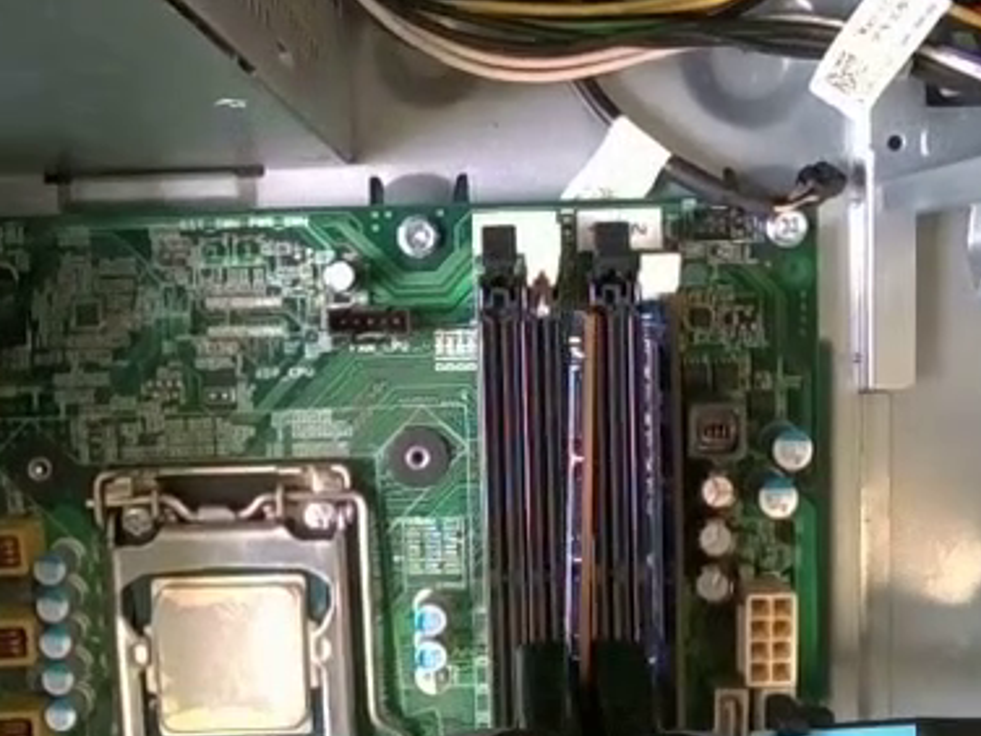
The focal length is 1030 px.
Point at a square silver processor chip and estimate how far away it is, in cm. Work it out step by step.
Pixel: (228, 632)
Edge pixels: (227, 574), (233, 733)
Apparent size = sqrt((233 - 227)**2 + (733 - 574)**2) = 159 px
Physical size ~ 3.2 cm
Depth = focal length * physical size / apparent size = 1030 * 3.2 / 159 = 20.7 cm
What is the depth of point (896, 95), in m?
0.20
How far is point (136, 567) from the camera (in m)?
0.20
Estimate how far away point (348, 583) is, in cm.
20.3
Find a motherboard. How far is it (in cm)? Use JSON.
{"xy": [71, 523], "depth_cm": 20.4}
